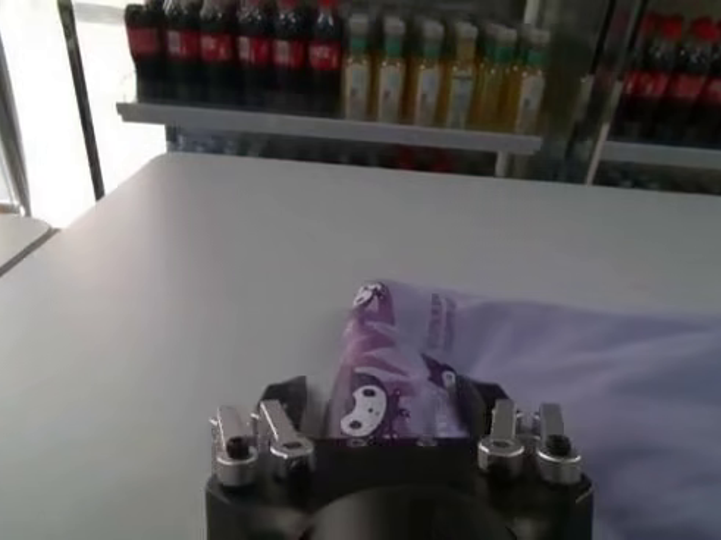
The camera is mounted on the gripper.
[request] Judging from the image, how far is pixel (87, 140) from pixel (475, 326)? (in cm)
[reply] roughly 94.0 cm
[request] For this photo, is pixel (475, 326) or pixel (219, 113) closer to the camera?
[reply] Pixel (475, 326), it seems.
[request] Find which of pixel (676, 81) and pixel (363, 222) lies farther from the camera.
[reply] I think pixel (676, 81).
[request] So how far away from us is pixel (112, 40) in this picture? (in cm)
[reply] That's 144.2 cm.
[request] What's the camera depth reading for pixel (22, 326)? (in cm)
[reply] It's 26.2 cm away.
